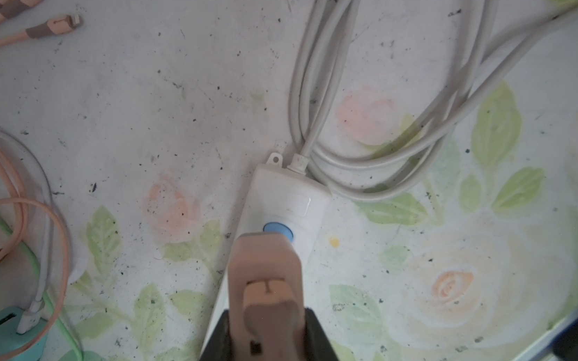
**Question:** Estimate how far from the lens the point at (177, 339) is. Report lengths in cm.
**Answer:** 18.8

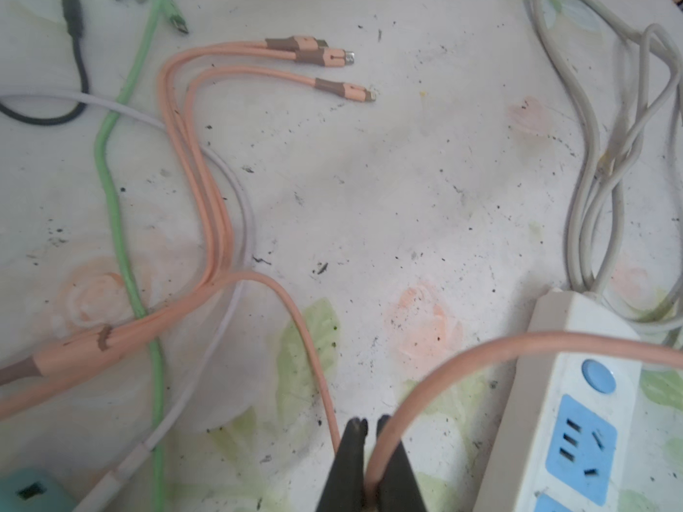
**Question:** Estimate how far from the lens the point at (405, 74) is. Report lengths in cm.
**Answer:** 22.1

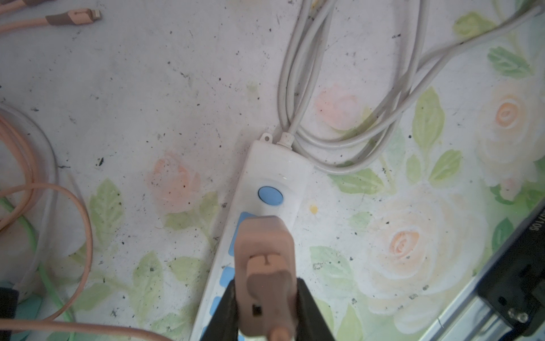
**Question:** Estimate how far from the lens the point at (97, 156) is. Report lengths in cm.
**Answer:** 16.3

